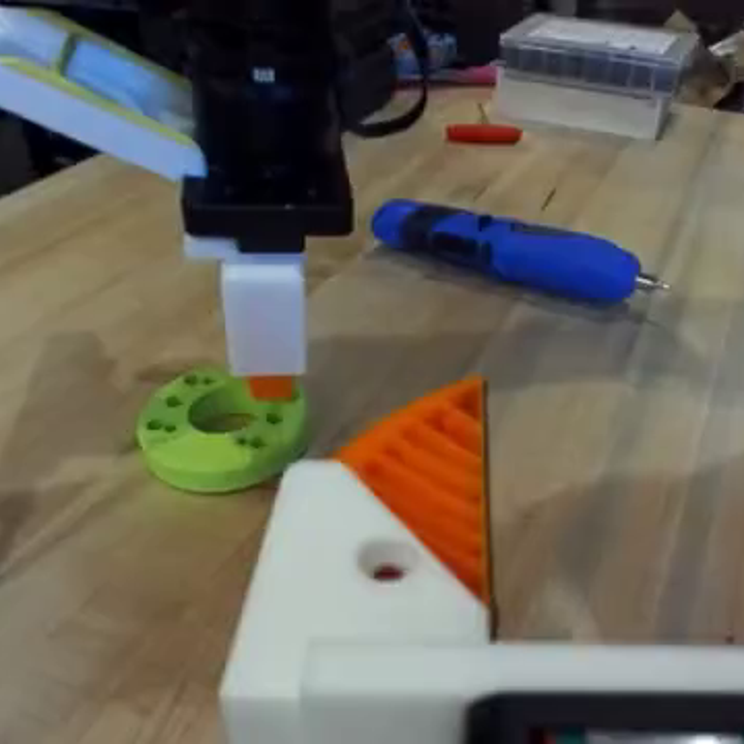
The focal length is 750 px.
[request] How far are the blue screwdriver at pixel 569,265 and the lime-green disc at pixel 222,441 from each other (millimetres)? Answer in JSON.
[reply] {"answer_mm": 259}
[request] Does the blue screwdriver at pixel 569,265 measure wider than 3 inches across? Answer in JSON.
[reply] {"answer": false}
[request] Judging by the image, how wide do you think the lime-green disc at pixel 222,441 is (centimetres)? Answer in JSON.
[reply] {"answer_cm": 8.5}
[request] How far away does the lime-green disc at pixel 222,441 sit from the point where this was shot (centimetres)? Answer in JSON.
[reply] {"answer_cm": 38.3}
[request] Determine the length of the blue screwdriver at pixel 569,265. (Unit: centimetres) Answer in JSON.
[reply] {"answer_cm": 22.7}
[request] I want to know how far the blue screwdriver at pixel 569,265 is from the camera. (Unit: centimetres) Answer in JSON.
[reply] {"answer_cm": 51.8}
